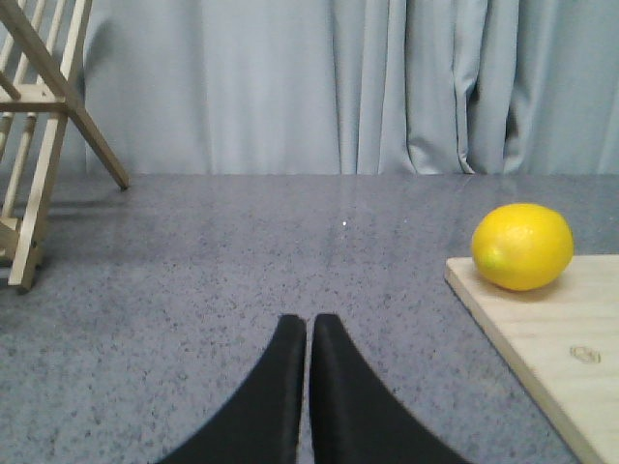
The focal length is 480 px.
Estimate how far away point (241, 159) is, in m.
0.71
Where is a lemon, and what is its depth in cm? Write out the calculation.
Location: (523, 242)
Edge pixels: (522, 203), (522, 290)
Size in the image = 290 - 203 = 87 px
True size ≈ 6.5 cm
Depth = focal length · true size / size in the image = 480 · 6.5 / 87 = 35.9 cm
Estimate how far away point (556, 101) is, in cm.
73.4
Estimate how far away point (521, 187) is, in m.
0.67
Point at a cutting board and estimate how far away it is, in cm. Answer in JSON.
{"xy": [555, 333], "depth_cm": 31.6}
